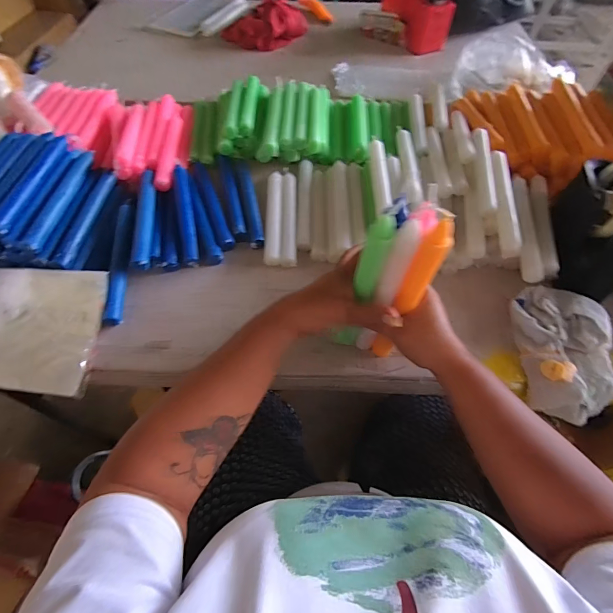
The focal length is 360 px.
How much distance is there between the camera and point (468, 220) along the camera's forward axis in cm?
51.0

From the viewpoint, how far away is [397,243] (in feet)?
1.006

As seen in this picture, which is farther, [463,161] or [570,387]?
[463,161]

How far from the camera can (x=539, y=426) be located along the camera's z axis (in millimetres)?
332

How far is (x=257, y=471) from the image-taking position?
0.504 metres

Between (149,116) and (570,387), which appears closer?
(570,387)

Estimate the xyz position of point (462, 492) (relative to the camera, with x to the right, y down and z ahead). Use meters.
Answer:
(0.212, 0.253, 0.483)

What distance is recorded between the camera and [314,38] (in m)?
0.962

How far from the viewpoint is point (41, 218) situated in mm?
488

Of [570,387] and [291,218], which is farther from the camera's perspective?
[291,218]

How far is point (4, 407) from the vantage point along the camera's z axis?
42.97 inches

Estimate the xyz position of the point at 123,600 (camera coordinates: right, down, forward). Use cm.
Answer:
(-10.3, 16.6, 19.9)

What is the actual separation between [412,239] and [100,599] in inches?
12.47

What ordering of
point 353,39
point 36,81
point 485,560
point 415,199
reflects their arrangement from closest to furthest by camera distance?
point 485,560, point 415,199, point 36,81, point 353,39

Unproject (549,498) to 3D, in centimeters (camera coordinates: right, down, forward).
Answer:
(21.1, 16.6, 30.9)

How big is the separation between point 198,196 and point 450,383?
17.94 inches

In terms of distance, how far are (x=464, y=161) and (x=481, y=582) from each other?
1.790 feet

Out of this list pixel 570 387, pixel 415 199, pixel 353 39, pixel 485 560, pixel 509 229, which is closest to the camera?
pixel 485 560

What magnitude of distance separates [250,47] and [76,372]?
2.902ft

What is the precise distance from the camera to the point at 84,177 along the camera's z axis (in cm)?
55.2

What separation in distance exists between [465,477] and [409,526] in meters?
0.297

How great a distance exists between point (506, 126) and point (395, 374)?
505 millimetres

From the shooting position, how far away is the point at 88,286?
45.2 centimetres
